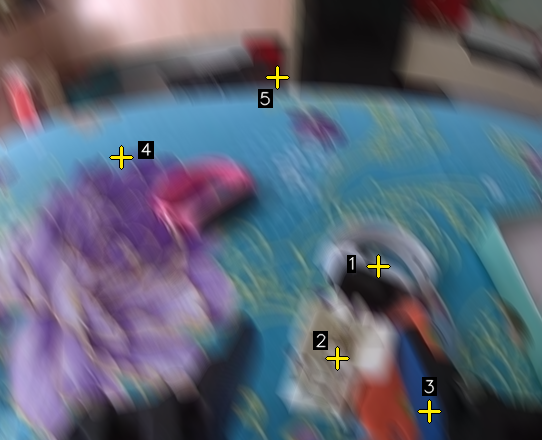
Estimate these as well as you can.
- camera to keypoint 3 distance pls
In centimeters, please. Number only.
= 6.4
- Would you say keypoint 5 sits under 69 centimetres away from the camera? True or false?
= false
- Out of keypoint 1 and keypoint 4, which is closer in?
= keypoint 1
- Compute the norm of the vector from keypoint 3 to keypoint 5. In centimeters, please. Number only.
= 133.1
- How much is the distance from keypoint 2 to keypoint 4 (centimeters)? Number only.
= 23.8
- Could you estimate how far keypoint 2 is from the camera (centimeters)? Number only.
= 10.2
